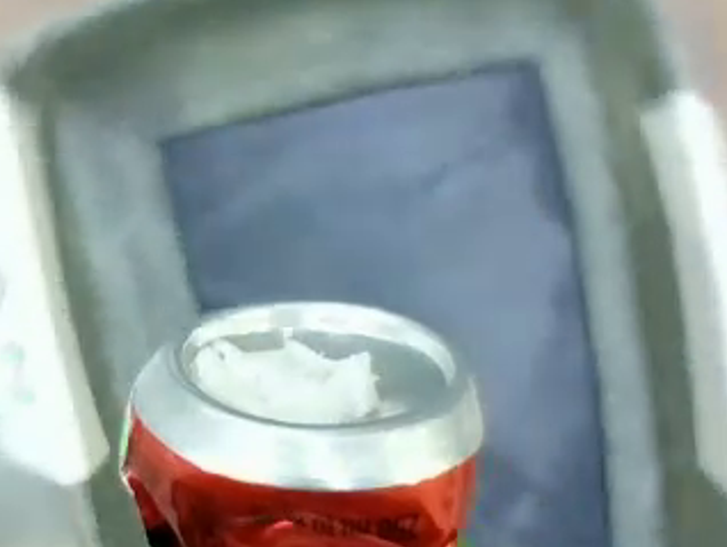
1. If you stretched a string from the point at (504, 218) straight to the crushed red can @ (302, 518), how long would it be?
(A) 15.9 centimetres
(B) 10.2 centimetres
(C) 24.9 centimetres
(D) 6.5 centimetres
C
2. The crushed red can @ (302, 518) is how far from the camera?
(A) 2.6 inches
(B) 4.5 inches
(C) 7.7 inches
B
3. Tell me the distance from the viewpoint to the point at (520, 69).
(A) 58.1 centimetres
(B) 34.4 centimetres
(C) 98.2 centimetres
B
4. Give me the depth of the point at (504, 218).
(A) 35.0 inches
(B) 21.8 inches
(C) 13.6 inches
C
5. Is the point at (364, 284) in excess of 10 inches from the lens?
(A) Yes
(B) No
A
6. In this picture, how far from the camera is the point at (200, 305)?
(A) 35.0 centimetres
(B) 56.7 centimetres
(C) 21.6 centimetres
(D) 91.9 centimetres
A
